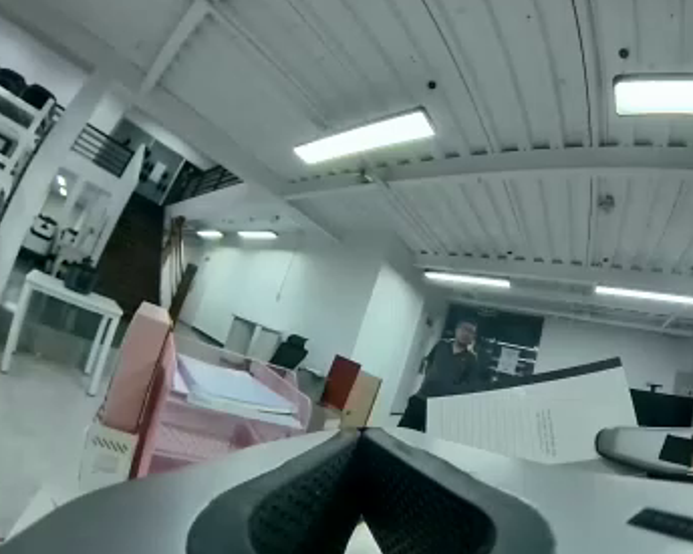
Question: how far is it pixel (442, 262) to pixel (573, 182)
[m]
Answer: Approx. 2.37 meters

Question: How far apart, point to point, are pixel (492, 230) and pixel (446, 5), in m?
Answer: Approx. 2.50 meters

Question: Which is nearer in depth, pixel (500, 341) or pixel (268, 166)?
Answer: Pixel (268, 166)

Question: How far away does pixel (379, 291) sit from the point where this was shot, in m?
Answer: Approx. 4.10 meters

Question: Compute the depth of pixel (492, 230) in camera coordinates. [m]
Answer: Approx. 3.25 meters

